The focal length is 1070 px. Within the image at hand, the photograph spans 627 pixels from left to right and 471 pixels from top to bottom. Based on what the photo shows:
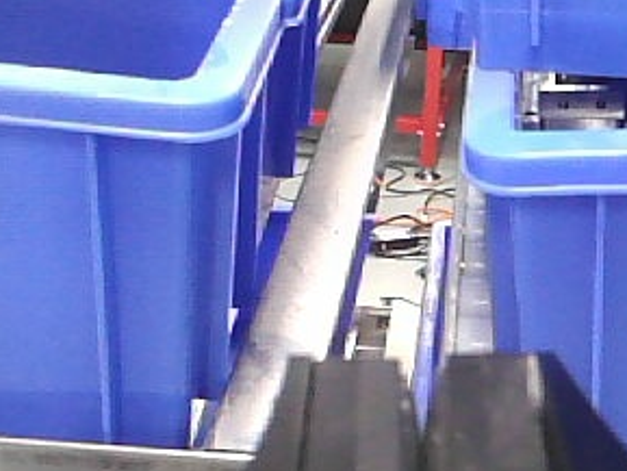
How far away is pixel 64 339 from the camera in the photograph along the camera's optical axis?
0.41 meters

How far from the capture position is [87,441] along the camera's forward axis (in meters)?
0.43

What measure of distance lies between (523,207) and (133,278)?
0.14 metres

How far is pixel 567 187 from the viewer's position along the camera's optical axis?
0.34 meters

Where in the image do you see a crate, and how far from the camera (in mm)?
[20,83], 354 mm

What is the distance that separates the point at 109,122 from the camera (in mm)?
356

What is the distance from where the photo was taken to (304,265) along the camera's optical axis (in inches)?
20.77

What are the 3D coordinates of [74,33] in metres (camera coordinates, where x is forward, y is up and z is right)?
(0.672, 0.126, -0.147)

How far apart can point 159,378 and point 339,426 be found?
1.040ft

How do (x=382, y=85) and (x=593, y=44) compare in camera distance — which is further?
(x=382, y=85)

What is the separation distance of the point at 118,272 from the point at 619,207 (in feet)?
0.58

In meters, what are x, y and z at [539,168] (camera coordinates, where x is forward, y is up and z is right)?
(0.337, 0.021, 0.072)

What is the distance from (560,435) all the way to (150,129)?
0.903 feet

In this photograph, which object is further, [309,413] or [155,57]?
[155,57]

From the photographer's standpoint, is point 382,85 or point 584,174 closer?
point 584,174

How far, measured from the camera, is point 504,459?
0.10m

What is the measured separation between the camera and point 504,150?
34.0 centimetres

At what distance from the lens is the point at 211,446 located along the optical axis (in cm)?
42.2
